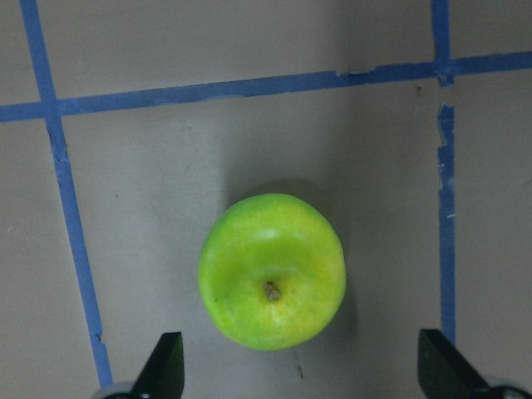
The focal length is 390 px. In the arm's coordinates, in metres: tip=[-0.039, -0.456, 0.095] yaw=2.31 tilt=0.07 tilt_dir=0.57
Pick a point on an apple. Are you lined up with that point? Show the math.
Apple: pixel (272, 266)
Going straight down, the gripper lands at: (294, 307)
Offset right in the picture ≈ -0.010 m
Offset up in the picture ≈ 0.020 m
Picture right, in the arm's axes = (cos(yaw), sin(yaw)) = (cos(2.31), sin(2.31)) = (-0.674, 0.739)
Picture up, in the arm's axes = (-sin(yaw), cos(yaw)) = (-0.739, -0.674)
Move = offset right · picture right + offset up · picture up = -0.010 · (-0.674, 0.739) + 0.020 · (-0.739, -0.674) = (-0.008, -0.021) m
Goal = tip + move = (-0.039, -0.456) + (-0.008, -0.021) = (-0.047, -0.477) m
Distance to move = √((-0.008)² + (-0.021)²) = 0.022 m
Lined up (within 0.02 m)? 0.022 ≥ 0.02, so no
